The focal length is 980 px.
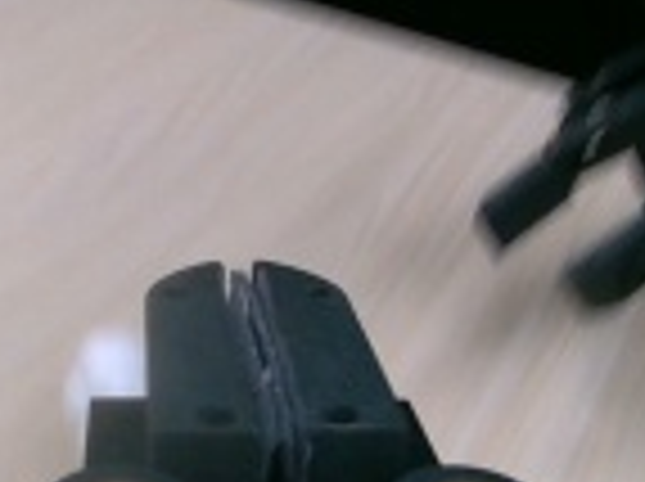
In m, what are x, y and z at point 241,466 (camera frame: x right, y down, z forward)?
(-0.007, 0.018, 0.076)

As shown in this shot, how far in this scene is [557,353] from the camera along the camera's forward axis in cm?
41.5

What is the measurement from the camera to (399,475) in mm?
78

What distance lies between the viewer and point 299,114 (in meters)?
0.561

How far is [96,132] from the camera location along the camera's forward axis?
0.509 metres

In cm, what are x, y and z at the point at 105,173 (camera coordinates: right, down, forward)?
(-10.8, -3.4, 47.7)

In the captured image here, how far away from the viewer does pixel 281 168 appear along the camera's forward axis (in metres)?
0.506

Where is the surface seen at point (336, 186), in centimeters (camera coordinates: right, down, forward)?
(0.4, -2.7, 50.0)

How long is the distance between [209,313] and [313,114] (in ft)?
1.554

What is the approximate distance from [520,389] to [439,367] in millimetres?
31

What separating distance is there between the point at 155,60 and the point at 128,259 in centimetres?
20.9

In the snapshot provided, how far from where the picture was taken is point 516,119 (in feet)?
1.957

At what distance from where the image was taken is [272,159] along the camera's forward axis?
514 mm

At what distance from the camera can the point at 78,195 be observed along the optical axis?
45.5 centimetres

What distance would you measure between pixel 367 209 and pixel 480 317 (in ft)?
0.286

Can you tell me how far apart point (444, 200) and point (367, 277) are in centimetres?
8.5

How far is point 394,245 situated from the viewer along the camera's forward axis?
18.27 inches
